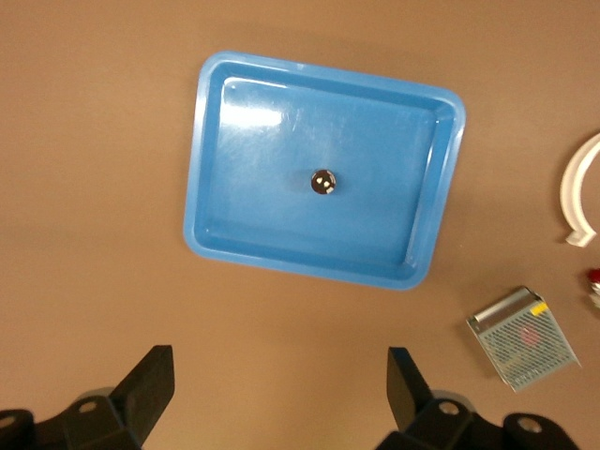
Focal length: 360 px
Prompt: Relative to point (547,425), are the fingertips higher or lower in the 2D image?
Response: higher

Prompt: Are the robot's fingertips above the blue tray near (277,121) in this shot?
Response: no

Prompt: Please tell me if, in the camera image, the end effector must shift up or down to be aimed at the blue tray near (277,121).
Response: up

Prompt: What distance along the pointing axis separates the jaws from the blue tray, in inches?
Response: 13.1 inches

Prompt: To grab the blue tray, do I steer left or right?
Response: left

